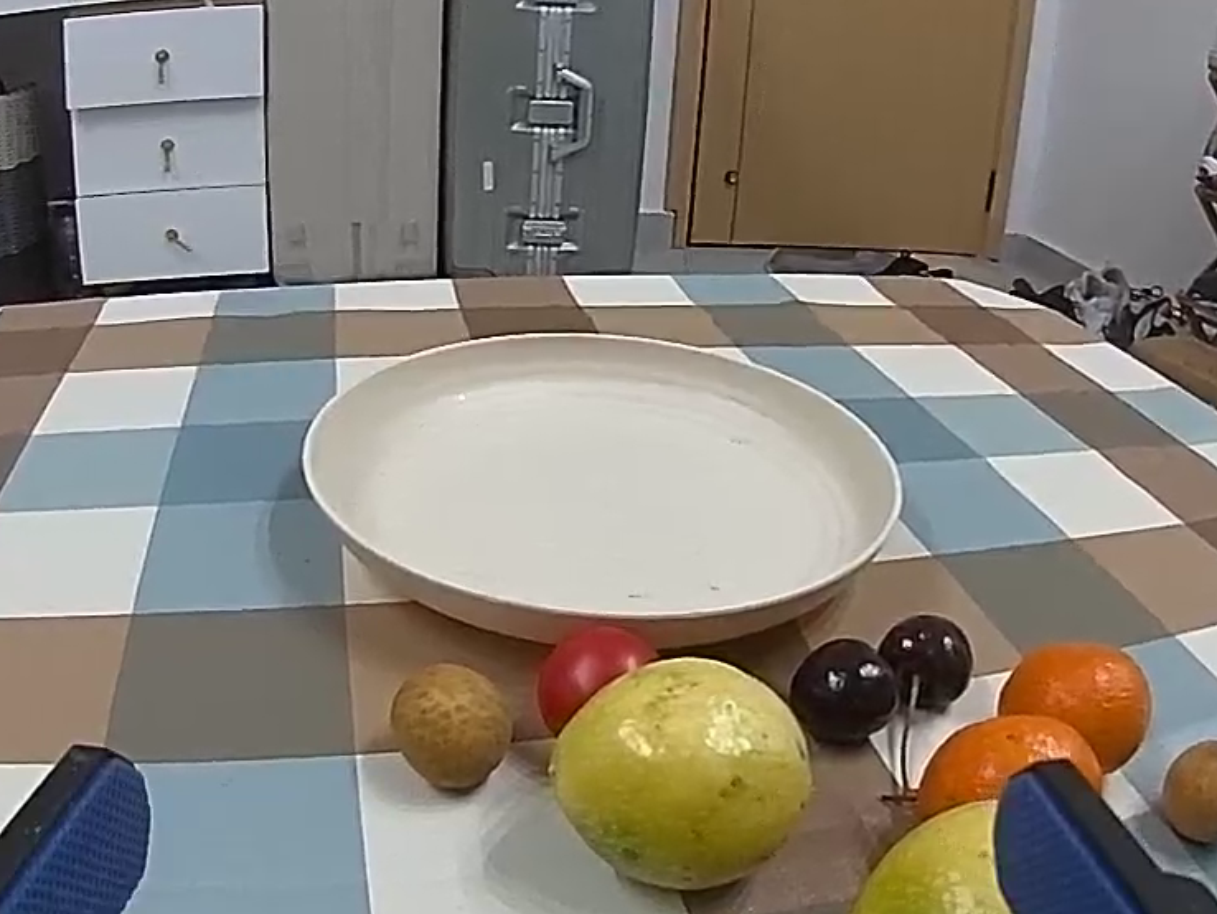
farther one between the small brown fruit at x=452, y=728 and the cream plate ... the cream plate
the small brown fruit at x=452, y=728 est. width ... 3 centimetres
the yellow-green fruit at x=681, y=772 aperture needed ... 6 centimetres
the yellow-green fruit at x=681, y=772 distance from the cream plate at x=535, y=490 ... 22 centimetres
